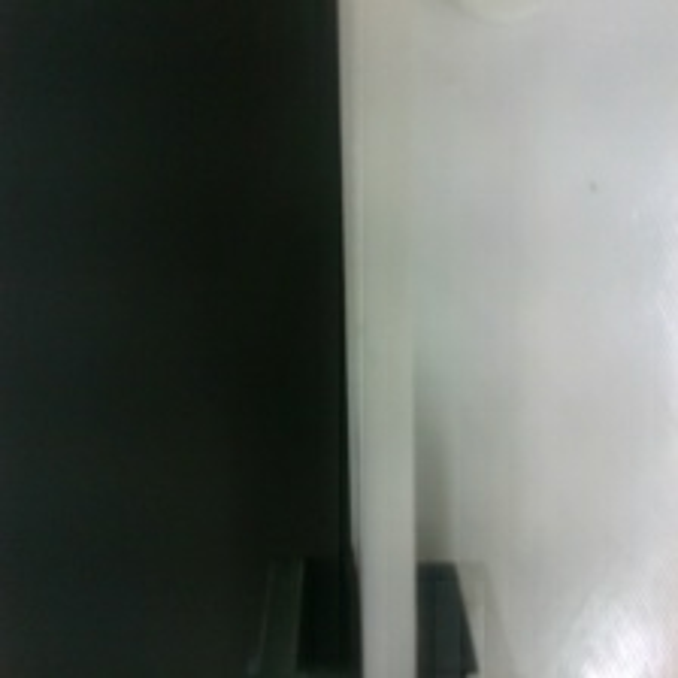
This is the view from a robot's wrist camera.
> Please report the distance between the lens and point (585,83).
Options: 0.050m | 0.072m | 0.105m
0.105m
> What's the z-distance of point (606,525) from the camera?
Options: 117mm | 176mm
117mm
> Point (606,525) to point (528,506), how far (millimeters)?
20mm.
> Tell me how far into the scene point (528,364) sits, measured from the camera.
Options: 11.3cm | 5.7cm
11.3cm
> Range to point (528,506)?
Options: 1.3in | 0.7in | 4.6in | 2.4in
4.6in
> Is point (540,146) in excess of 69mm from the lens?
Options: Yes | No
Yes
